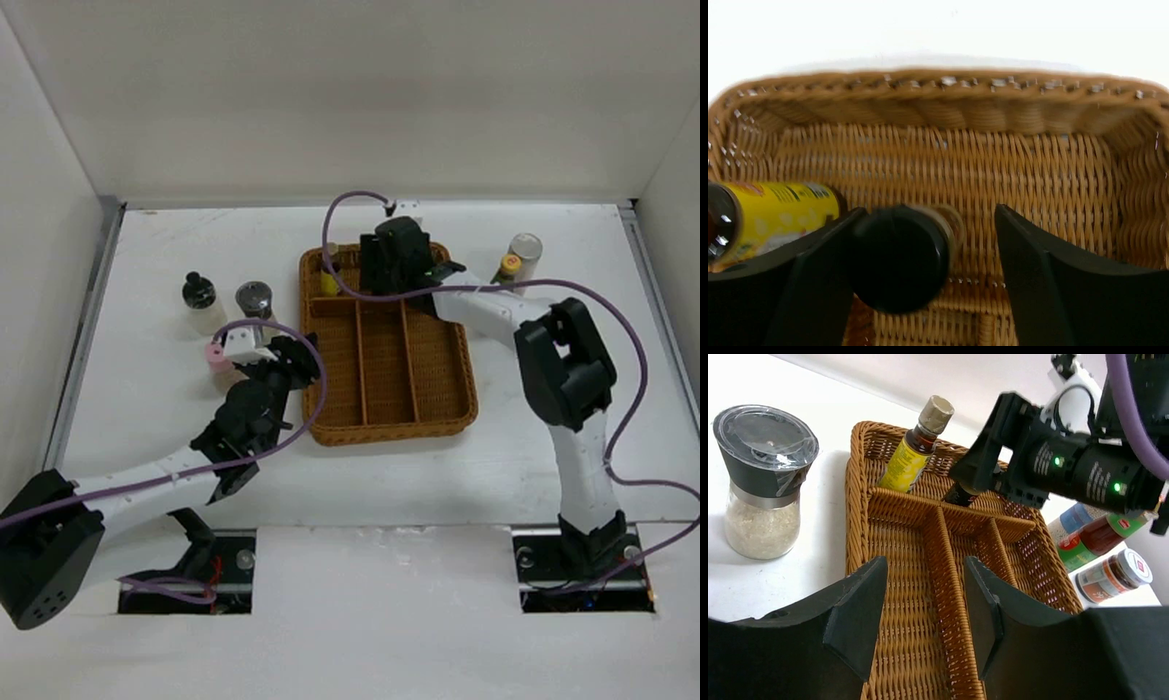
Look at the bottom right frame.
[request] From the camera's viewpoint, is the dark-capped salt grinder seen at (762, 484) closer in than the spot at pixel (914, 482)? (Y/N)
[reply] Y
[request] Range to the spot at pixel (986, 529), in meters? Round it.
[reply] 0.39 m from the camera.
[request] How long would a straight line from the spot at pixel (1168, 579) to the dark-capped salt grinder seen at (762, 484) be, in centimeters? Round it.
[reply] Around 83 cm, point to point.
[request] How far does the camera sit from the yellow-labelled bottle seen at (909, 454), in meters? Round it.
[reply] 0.30 m.
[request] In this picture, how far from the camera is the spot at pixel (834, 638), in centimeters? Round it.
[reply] Its depth is about 7 cm.
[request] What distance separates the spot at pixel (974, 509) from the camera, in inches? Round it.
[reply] Somewhere near 15 in.
